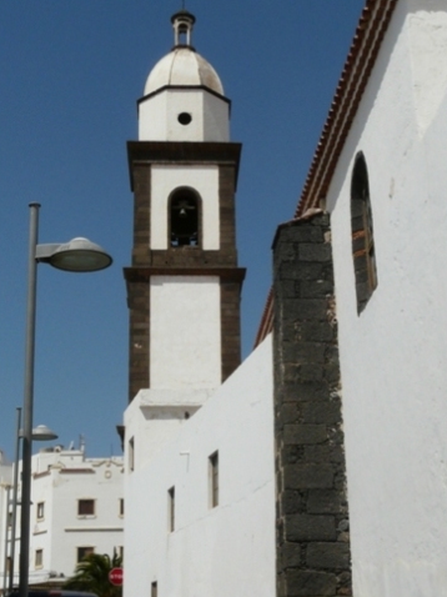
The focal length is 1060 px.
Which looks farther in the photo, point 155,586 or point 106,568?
point 106,568

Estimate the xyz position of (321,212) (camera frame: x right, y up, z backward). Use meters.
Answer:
(1.19, 1.04, -12.87)

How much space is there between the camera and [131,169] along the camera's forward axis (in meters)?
30.7

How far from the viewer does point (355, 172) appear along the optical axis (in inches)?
451

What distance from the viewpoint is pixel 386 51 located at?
33.1 ft

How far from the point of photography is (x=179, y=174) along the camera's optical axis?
30.7 m

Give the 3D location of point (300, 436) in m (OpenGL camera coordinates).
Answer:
(0.87, -1.57, -11.95)

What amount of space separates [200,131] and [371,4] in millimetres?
21401

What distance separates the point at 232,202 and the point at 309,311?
1817 centimetres

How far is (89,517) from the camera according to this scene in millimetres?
48878

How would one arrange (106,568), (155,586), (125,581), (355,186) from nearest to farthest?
1. (355,186)
2. (155,586)
3. (125,581)
4. (106,568)

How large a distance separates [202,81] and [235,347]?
867 cm

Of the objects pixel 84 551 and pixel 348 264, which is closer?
pixel 348 264

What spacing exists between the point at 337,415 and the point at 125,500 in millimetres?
17228

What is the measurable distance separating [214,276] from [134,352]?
3135 mm

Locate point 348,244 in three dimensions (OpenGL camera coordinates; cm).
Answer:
(138, 60, -1163)

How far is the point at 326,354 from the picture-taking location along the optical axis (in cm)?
1222

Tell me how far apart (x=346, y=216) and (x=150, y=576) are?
46.6 ft

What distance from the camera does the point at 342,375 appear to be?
1192cm

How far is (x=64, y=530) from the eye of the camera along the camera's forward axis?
48331mm

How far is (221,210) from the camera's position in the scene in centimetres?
3016

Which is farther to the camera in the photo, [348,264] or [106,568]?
[106,568]

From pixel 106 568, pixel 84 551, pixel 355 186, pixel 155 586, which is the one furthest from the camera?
pixel 84 551
